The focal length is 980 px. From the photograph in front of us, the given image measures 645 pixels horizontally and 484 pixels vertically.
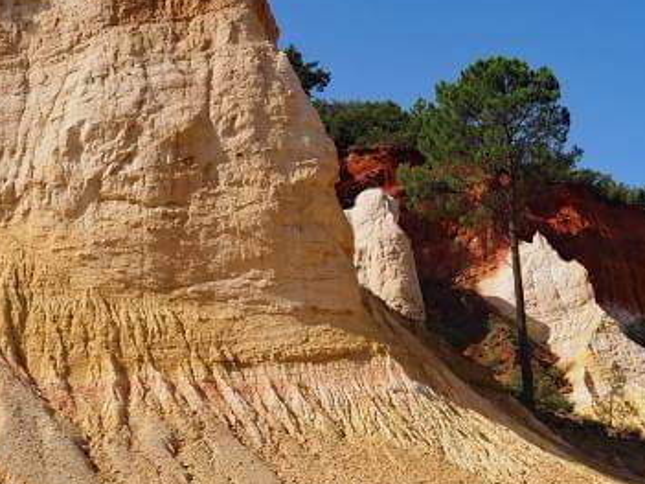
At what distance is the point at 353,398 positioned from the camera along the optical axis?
64.8ft

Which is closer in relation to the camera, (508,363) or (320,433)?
(320,433)

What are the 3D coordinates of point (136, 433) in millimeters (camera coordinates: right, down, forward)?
(-3222, 3360, 17594)

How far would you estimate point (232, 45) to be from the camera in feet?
69.5

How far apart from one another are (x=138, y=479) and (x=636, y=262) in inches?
1530

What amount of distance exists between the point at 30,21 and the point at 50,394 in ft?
26.9

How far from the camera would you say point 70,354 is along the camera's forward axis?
18.6 metres

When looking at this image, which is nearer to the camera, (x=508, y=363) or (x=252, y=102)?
(x=252, y=102)

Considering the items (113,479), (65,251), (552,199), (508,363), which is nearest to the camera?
(113,479)

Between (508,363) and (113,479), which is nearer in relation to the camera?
(113,479)

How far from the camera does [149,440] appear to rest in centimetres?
1736

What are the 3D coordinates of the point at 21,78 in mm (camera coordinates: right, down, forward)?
(-6137, -3349, 21013)

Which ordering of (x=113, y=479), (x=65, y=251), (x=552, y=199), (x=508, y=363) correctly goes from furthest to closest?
(x=552, y=199) → (x=508, y=363) → (x=65, y=251) → (x=113, y=479)

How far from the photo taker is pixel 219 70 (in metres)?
20.9

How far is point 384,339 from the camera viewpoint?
70.1ft

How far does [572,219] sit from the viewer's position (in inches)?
1913

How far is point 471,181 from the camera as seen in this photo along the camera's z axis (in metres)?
32.1

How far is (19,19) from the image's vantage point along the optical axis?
70.4 ft

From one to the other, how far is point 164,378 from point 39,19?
825 centimetres

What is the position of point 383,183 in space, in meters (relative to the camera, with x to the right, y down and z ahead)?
(2.78, -2.65, 44.51)

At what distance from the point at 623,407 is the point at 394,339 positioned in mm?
15816

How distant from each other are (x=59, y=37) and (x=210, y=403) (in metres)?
8.42

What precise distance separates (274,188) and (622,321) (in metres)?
30.2
